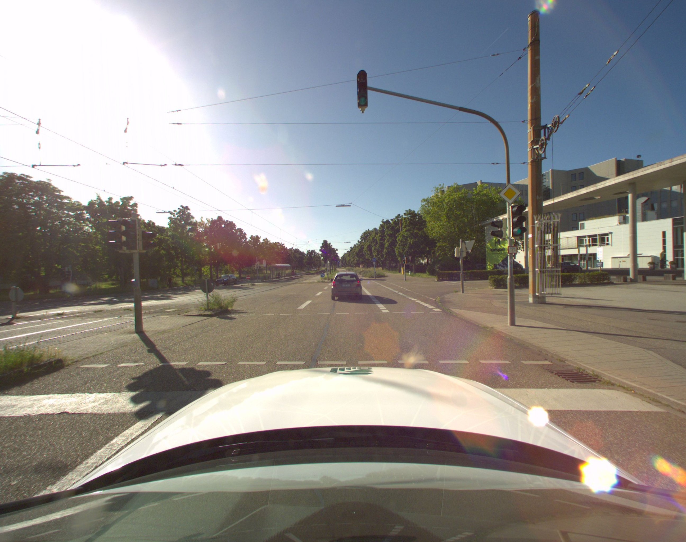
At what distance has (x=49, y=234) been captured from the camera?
85.2ft

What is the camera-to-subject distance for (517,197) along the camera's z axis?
271 inches

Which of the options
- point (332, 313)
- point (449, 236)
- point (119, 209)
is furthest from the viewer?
point (449, 236)

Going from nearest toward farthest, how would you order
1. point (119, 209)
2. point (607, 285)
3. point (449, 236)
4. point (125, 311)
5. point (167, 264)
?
1. point (125, 311)
2. point (607, 285)
3. point (119, 209)
4. point (449, 236)
5. point (167, 264)

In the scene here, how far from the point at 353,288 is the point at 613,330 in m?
9.32

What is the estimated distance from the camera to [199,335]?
259 inches

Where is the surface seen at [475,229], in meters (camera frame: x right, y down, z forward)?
(22.34, -6.92, 44.93)

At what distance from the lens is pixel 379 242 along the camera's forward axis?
63.5 meters

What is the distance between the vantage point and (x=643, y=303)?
9818 mm

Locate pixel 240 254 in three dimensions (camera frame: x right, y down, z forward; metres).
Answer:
(-28.70, -3.93, 68.53)

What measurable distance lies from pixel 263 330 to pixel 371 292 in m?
11.8

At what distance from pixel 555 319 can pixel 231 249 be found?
57.6 metres

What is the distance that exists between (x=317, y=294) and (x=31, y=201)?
33144 millimetres

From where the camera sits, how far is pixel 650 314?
7363 mm

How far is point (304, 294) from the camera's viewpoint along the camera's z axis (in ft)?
58.5

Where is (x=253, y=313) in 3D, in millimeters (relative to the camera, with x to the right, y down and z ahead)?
(-3718, 1717, 10168)

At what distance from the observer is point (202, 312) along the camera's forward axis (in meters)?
10.1

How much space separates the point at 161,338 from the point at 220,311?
12.6 feet

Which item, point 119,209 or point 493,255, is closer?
point 119,209

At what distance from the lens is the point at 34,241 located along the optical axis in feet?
81.4

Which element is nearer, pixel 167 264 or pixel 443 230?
pixel 443 230

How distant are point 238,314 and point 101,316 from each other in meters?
6.16
